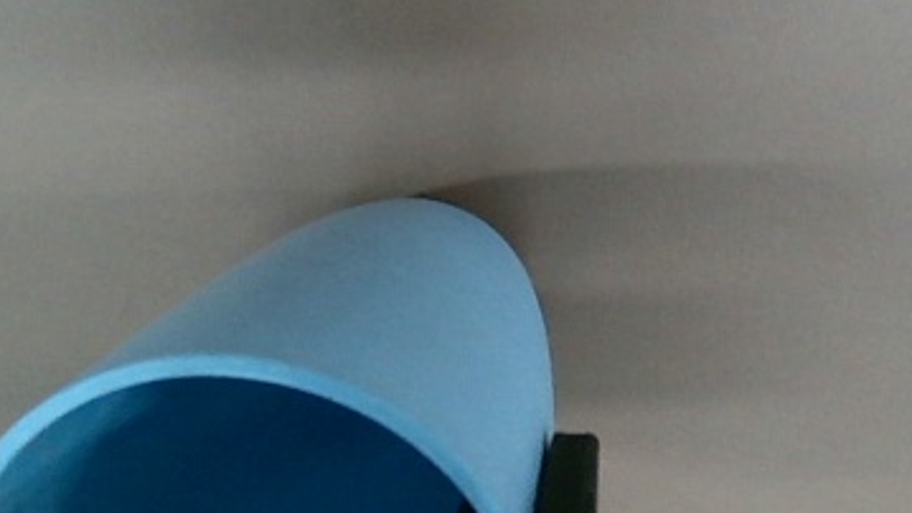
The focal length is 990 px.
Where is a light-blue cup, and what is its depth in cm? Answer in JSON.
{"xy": [351, 387], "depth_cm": 12.1}
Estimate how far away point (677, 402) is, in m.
0.23
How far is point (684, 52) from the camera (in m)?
0.21
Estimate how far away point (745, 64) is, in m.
0.21
